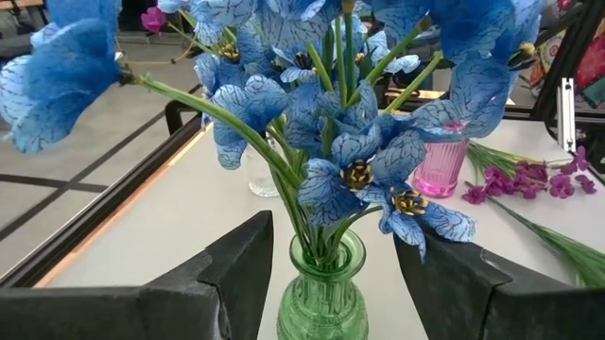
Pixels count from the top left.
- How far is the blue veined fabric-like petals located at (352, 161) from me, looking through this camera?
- 3.7 inches
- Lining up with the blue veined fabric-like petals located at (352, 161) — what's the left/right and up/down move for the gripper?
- Right: 0.2 inches; up: 1.0 inches
